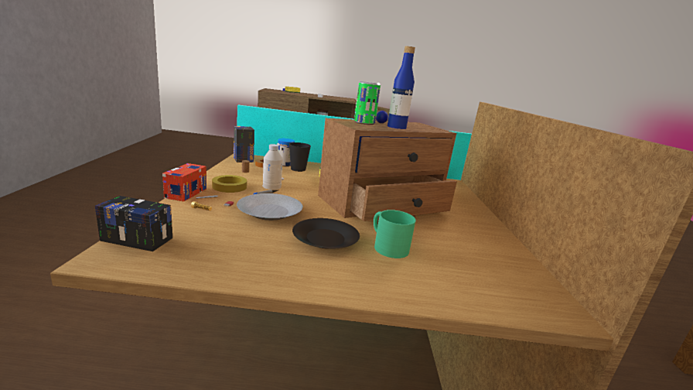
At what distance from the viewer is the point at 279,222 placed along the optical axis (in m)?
0.928

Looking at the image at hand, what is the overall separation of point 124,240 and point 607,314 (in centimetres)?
97.3

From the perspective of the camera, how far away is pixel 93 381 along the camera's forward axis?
4.358 ft

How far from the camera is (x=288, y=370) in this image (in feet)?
4.869

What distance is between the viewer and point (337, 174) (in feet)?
3.362

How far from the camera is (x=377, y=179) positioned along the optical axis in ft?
3.845

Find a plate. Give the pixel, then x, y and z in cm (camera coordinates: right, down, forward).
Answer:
[269, 206], at (-22.6, 3.3, 101.4)

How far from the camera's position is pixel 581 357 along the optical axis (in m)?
0.707

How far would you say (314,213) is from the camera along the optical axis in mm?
1009

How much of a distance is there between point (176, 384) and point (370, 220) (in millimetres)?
1072

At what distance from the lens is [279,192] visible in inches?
45.05

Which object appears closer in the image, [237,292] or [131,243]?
[237,292]

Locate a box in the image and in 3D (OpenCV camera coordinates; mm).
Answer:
[134,223], at (-433, 58, 707)

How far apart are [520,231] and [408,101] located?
0.500 m

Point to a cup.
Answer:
[298, 155]

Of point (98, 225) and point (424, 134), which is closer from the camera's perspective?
point (98, 225)

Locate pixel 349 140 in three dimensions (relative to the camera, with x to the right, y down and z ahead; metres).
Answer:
(0.010, -0.150, 0.948)

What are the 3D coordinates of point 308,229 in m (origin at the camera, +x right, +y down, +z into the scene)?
(-0.097, 0.089, 0.893)

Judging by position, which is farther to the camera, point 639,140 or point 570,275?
point 570,275

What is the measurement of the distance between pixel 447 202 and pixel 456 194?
278 millimetres
